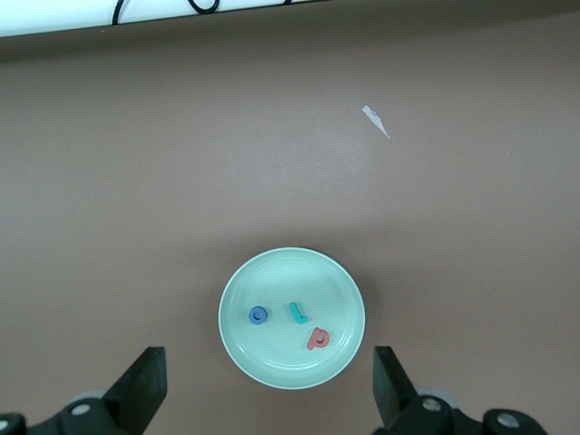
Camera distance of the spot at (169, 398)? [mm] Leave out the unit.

515

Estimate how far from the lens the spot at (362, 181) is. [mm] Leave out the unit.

480

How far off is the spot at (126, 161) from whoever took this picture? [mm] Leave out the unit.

488

